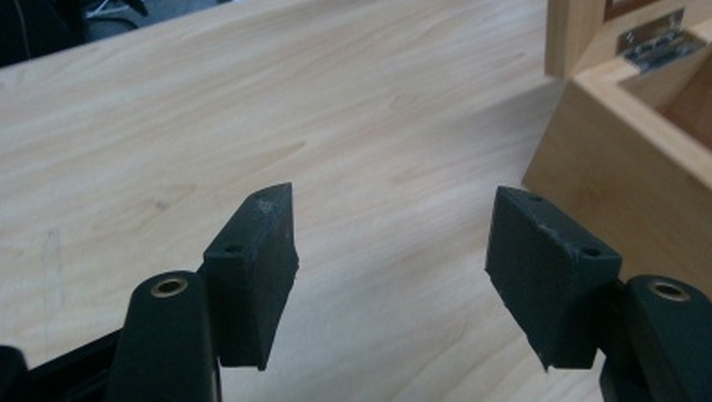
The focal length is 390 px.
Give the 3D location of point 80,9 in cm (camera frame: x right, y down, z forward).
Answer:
(-96.2, -66.7, 135.9)

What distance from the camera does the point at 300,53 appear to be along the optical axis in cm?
30.6

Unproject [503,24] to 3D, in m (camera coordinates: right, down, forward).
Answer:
(0.117, -0.140, 0.309)

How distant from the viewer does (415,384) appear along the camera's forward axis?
0.17 meters

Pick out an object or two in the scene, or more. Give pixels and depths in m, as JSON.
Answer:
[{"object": "box", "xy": [626, 191], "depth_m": 0.160}, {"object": "metal hinge", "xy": [660, 40], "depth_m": 0.171}]

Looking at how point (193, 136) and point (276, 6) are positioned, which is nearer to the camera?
point (193, 136)

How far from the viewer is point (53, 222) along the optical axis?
0.752 feet

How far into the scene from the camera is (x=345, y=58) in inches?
11.73

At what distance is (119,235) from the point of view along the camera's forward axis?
22.1 centimetres

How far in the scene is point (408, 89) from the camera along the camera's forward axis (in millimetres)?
273

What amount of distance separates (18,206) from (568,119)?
31.0cm

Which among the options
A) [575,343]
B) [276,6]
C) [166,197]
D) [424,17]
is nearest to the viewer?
[575,343]

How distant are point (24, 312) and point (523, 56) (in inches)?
13.57

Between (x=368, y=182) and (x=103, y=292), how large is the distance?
0.15 m

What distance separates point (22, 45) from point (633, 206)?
1351 mm

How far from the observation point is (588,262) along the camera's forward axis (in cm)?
7.0

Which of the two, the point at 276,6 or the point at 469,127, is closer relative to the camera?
the point at 469,127

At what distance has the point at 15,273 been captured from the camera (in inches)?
8.34
